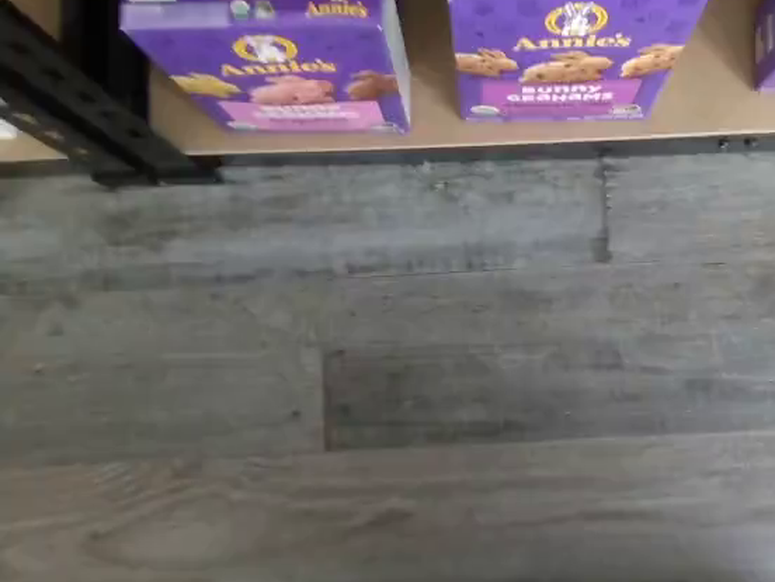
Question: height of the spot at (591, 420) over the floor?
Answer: 0.0 centimeters

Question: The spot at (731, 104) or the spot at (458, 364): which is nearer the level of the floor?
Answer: The spot at (458, 364)

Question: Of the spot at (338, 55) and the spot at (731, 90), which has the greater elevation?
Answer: The spot at (338, 55)

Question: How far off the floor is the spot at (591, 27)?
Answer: 23.1 centimeters

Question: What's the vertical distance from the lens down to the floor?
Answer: 69.4 centimeters

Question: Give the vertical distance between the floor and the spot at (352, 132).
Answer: 8.3 centimeters

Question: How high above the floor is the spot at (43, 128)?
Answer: 14.3 centimeters

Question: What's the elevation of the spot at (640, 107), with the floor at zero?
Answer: 9.8 centimeters

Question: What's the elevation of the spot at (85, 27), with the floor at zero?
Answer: 14.0 centimeters

